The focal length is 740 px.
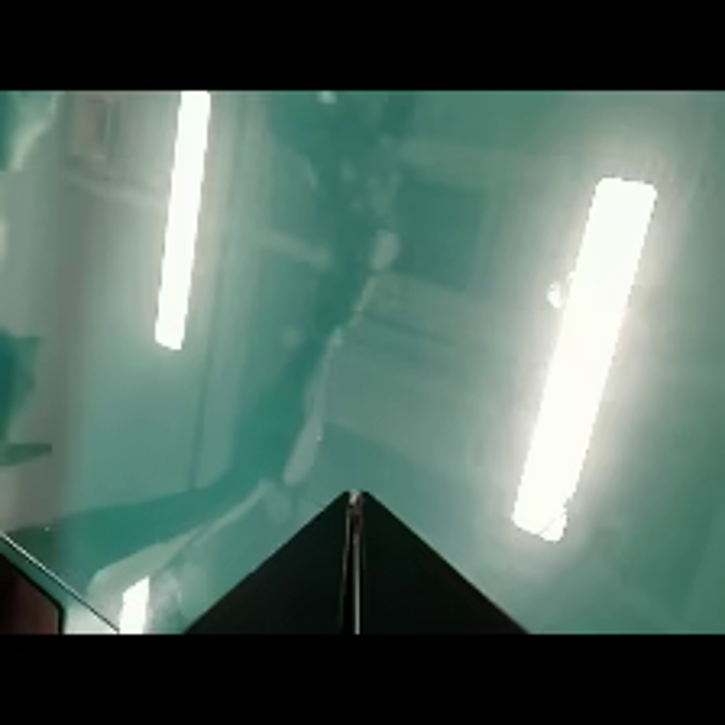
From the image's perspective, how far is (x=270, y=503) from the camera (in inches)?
17.22

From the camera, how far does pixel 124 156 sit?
0.476 meters

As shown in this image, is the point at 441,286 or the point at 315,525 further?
the point at 441,286

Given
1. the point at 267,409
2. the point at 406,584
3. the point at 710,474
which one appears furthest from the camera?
the point at 267,409

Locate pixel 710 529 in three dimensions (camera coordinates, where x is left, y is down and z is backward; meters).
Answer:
(-0.152, 0.049, -0.286)

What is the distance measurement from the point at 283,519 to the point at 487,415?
0.486 feet

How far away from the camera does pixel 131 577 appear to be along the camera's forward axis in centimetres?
54.3

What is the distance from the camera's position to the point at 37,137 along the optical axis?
0.538 meters

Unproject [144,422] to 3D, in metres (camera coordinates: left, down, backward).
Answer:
(0.116, 0.013, -0.504)

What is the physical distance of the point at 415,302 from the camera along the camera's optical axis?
1.162 ft

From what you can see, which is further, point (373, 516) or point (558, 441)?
point (558, 441)

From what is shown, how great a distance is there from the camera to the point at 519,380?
0.327m

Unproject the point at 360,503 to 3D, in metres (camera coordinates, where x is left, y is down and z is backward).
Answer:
(-0.010, 0.022, -0.159)

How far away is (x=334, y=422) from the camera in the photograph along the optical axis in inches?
15.63

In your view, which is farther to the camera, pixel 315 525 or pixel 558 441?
pixel 558 441

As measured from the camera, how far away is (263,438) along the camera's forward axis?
43.3 cm

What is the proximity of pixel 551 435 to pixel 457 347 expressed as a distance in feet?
0.191

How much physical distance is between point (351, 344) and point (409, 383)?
0.039 meters

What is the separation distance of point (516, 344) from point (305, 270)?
0.124 metres

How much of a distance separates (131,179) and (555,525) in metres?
0.333

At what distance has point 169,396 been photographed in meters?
0.482

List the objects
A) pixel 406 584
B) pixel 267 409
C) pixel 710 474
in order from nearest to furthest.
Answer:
pixel 406 584 → pixel 710 474 → pixel 267 409

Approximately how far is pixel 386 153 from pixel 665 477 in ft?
0.624
